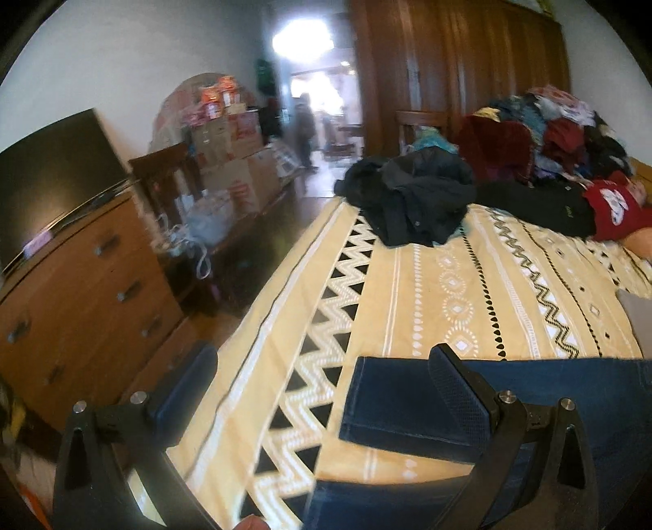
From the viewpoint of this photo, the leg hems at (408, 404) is 332mm away.
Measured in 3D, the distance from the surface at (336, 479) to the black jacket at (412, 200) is 689mm.
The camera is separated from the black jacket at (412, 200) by 678mm.
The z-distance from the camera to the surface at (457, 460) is 237mm.
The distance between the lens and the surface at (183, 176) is 1228mm.
